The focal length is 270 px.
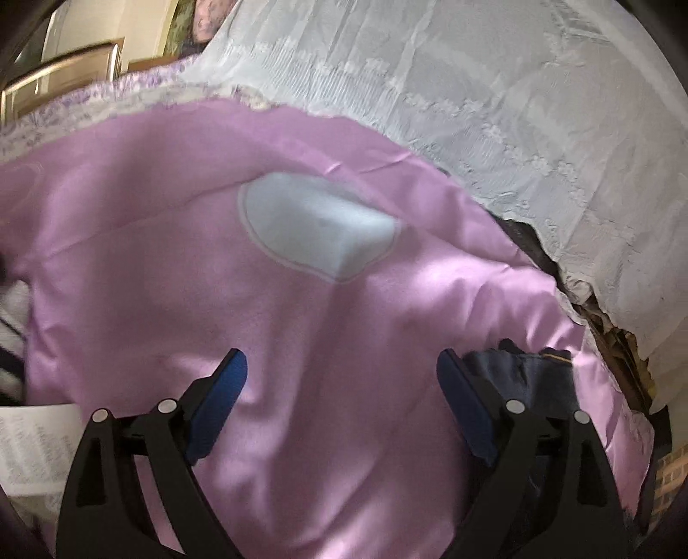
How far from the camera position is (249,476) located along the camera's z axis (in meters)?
0.10

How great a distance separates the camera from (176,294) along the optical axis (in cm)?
14.3

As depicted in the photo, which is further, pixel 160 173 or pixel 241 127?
pixel 241 127

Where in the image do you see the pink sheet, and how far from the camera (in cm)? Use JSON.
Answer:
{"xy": [172, 267], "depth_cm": 15.3}

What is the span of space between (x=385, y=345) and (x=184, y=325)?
0.14m

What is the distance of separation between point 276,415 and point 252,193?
0.18 m

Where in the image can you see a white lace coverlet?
[495, 86]

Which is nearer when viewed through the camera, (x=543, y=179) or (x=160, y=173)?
(x=160, y=173)

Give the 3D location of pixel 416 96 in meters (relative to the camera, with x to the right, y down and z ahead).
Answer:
(0.153, -0.376, 0.423)

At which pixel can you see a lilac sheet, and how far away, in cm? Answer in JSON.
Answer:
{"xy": [181, 215], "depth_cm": 18.1}

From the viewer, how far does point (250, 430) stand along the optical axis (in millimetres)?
115

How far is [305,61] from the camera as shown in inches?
16.84

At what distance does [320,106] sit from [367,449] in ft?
1.96

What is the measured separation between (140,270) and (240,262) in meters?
0.07

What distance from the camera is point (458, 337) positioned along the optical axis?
0.686ft

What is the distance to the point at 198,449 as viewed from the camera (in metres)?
0.06

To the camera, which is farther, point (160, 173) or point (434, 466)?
point (160, 173)

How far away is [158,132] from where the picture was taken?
0.24 meters

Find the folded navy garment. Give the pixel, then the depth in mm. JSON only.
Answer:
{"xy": [520, 374], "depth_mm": 176}

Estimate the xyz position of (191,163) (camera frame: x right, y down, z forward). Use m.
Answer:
(-0.155, -0.123, 0.221)

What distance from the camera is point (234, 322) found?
15.1 centimetres
